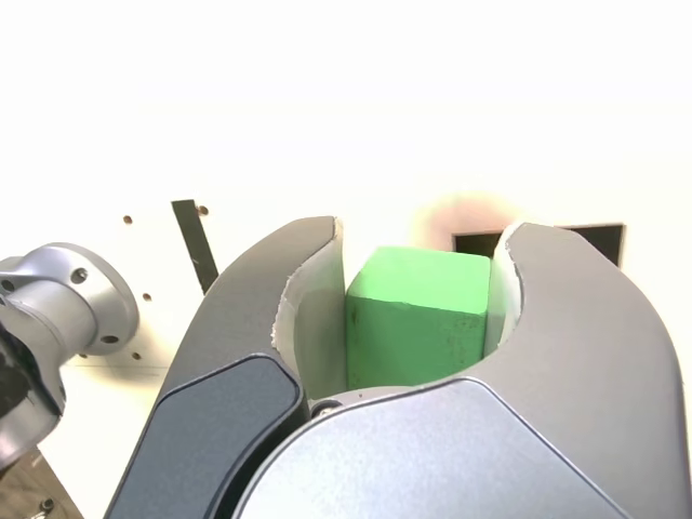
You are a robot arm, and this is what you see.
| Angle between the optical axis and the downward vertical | 29° |
